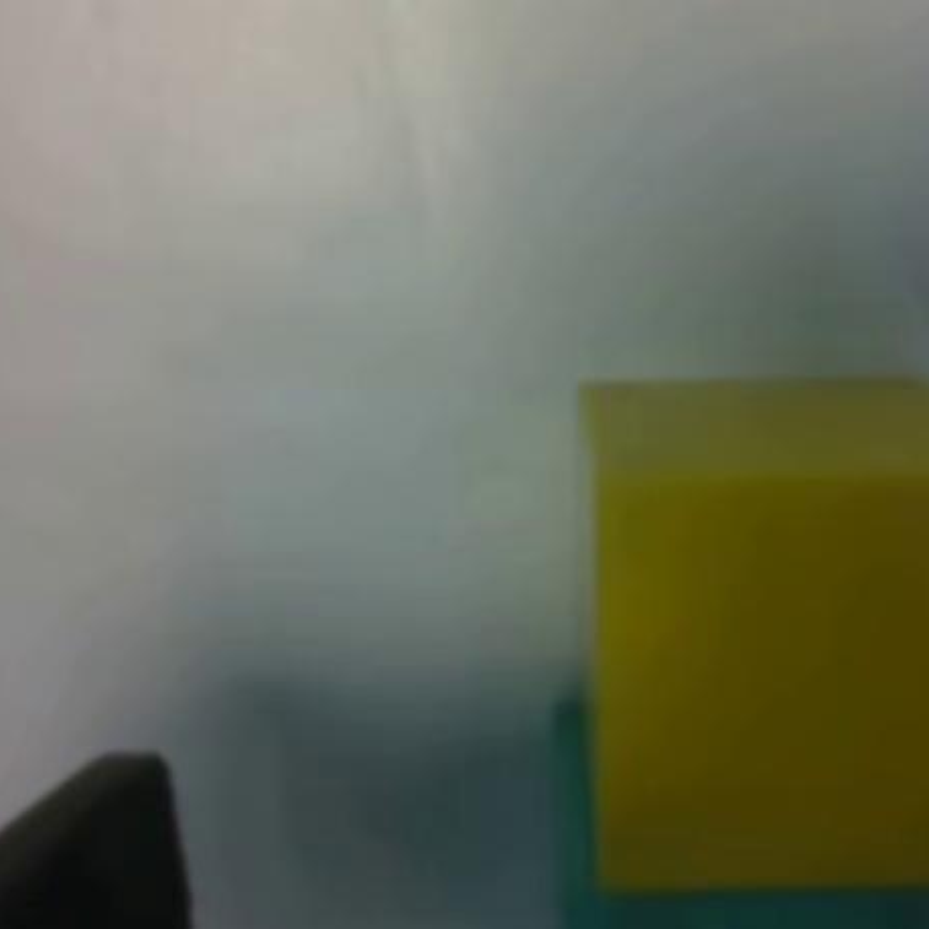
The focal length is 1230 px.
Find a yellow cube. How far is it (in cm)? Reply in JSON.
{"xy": [812, 629], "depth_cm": 10.4}
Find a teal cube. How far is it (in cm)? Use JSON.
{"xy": [781, 927], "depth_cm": 11.5}
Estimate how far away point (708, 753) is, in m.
0.106
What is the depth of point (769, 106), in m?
0.127
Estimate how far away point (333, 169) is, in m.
0.124
